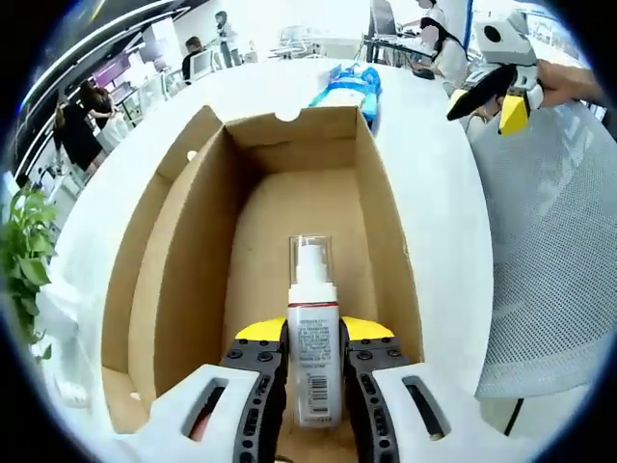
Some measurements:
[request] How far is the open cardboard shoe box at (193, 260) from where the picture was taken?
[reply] That's 0.146 m.
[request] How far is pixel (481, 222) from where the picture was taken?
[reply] That's 0.208 m.
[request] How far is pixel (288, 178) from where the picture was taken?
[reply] That's 0.258 m.
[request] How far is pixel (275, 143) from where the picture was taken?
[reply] That's 0.220 m.
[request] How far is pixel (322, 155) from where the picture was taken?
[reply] That's 0.240 m.
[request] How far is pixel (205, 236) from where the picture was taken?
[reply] That's 0.169 m.
